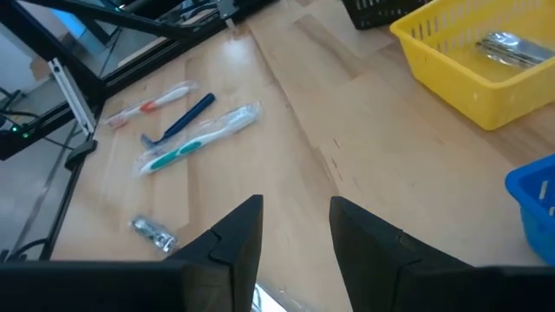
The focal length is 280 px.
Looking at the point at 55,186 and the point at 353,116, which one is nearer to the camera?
the point at 353,116

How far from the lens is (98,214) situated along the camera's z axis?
0.342 metres

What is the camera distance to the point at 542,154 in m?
0.180

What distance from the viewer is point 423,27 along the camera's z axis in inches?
9.49

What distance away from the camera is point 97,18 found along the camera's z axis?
19.35 inches

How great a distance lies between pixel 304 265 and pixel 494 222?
4.79 inches

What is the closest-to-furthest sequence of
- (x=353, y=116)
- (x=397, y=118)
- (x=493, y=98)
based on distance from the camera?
(x=493, y=98) < (x=397, y=118) < (x=353, y=116)

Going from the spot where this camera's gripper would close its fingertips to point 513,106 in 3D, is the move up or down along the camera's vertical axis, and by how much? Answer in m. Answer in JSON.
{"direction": "up", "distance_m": 0.052}

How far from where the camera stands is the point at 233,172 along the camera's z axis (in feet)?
0.949

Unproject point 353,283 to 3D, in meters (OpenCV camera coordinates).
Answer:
(0.023, 0.037, 0.083)

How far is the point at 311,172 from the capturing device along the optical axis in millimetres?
248

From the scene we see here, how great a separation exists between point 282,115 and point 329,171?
0.329 feet

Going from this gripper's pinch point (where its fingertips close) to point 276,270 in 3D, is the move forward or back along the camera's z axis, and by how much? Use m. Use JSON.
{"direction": "forward", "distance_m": 0.097}

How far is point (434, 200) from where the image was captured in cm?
19.0

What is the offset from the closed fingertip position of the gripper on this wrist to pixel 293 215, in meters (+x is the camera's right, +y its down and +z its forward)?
(0.004, 0.028, 0.120)

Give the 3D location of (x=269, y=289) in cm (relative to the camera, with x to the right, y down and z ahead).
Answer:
(-0.4, 9.4, 20.0)

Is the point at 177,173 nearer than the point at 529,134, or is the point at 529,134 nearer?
the point at 529,134

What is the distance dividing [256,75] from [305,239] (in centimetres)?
25.4

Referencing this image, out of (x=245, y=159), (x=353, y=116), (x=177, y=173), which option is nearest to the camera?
(x=353, y=116)

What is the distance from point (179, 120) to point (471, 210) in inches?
13.47

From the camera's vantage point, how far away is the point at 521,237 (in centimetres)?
15.8

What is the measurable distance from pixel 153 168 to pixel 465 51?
13.95 inches

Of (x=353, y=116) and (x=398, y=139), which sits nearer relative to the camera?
(x=398, y=139)

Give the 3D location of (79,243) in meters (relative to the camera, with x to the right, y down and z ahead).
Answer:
(-0.227, 0.099, 0.323)

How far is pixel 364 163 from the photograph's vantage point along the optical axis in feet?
0.760

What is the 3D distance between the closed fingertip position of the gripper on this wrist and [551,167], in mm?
114

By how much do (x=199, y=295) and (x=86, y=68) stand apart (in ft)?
2.146
